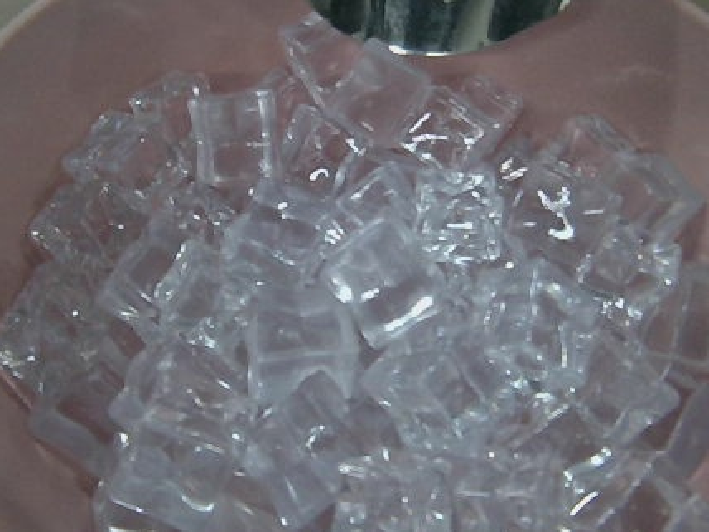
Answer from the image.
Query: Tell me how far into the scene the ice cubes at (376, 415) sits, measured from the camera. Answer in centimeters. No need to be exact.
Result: 18
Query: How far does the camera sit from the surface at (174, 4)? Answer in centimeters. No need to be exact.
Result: 21
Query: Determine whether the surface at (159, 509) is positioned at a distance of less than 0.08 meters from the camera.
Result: Nope.
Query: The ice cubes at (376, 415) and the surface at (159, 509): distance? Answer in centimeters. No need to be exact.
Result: 5
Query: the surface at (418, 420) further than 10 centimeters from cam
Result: Yep.
